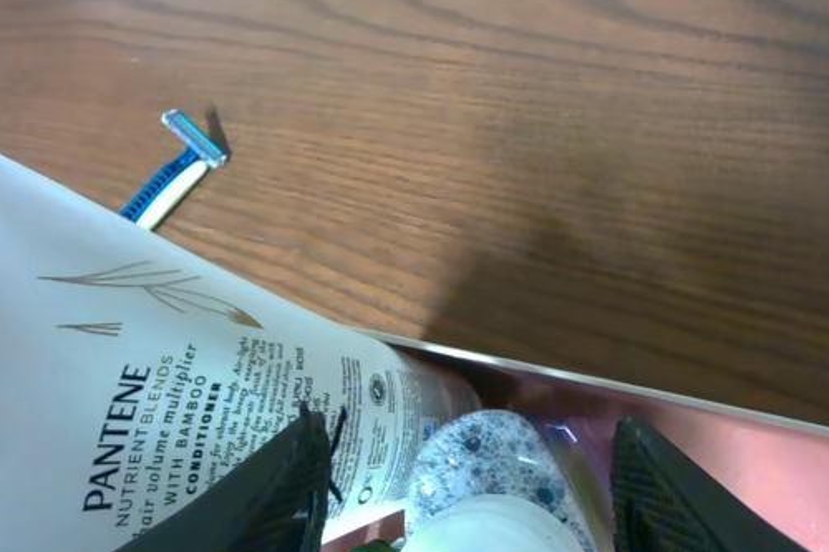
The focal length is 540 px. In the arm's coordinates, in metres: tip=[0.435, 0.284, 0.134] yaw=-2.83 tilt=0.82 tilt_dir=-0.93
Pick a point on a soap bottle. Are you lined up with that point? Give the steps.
Soap bottle: at (478, 460)
Where the gripper would land if lowered straight down: (525, 454)
Error right in the image ≈ -0.012 m
Error up in the image ≈ -0.001 m
Image right, in the arm's axes = (cos(yaw), sin(yaw)) = (cos(-2.83), sin(-2.83)) = (-0.952, -0.307)
Image up, in the arm's axes = (-sin(yaw), cos(yaw)) = (0.307, -0.952)
Move = error right × image right + error up × image up = -0.012 × (-0.952, -0.307) + (-0.001) × (0.307, -0.952) = (0.011, 0.005) m
Goal = tip + move = (0.435, 0.284) + (0.011, 0.005) = (0.446, 0.289) m
Length of the move = √(0.011² + 0.005²) = 0.012 m
Lined up (within 0.02 m)? 0.012 < 0.02, so yes
